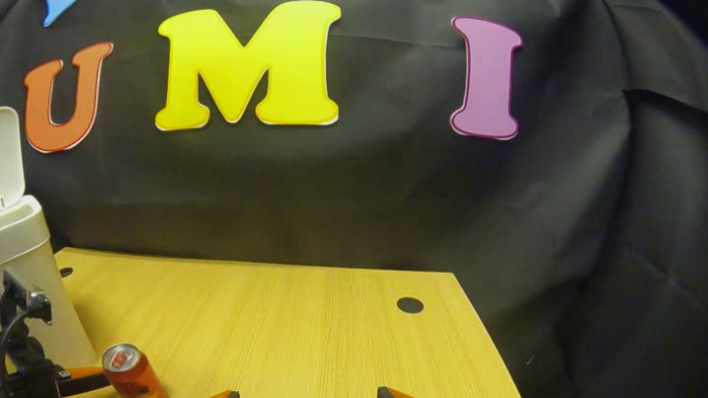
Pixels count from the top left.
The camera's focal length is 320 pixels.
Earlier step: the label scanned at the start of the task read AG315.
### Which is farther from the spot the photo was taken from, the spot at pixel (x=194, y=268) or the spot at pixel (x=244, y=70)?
the spot at pixel (x=194, y=268)

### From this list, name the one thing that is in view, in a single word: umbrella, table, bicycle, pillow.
Table

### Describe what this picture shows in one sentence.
A light wooden table stands in front of a black backdrop with colorful letters on it, with a drink can, a white bin with its lid open and parts of robotic grippers in view.

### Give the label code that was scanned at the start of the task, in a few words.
The code was AG315.

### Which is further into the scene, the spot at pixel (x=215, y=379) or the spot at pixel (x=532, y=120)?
the spot at pixel (x=532, y=120)

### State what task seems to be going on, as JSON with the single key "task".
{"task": "putting a drink can into an open bin"}

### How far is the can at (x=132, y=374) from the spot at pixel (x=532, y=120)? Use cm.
approx. 83.0cm

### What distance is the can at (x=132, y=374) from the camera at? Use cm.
approx. 22.5cm

